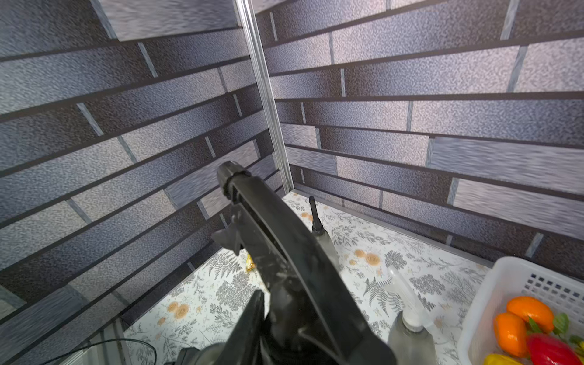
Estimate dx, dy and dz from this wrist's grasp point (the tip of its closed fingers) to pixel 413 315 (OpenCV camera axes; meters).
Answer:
(0.182, 0.139, 0.220)

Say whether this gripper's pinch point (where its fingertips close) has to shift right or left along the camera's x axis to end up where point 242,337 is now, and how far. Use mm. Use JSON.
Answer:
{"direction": "left", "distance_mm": 18}

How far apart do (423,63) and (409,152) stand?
20.5cm

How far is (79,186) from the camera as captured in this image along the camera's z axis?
480mm

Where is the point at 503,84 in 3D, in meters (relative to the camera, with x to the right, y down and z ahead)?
(0.402, -0.179, 0.392)

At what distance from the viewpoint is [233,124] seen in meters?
0.739

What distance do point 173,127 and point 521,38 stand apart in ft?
2.598

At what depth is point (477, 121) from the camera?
0.442 meters

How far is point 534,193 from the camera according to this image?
0.435 m

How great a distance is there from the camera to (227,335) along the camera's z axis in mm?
508

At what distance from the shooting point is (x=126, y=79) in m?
0.500

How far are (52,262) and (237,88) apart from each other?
0.657 metres

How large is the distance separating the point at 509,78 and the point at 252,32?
0.693 meters

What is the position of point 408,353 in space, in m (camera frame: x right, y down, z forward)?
(0.192, 0.267, 0.344)

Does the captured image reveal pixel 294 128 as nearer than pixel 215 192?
No

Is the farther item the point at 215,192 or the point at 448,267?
the point at 215,192

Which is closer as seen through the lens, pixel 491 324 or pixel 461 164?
pixel 491 324

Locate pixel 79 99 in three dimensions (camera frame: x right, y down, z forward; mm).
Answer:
(-475, -175, 450)

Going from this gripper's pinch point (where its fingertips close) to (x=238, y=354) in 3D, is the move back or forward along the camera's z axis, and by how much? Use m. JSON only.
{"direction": "back", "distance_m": 0.035}

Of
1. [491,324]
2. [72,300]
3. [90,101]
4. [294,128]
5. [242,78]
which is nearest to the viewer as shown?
[491,324]

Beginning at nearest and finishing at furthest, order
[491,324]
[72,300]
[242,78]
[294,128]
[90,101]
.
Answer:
[491,324] < [90,101] < [72,300] < [242,78] < [294,128]

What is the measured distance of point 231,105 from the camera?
28.28 inches

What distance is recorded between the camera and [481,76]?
15.99 inches

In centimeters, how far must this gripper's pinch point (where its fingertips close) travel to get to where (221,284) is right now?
62.7

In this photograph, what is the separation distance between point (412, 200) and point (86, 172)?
87.0 cm

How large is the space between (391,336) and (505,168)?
0.416 m

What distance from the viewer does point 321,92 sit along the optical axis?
2.138ft
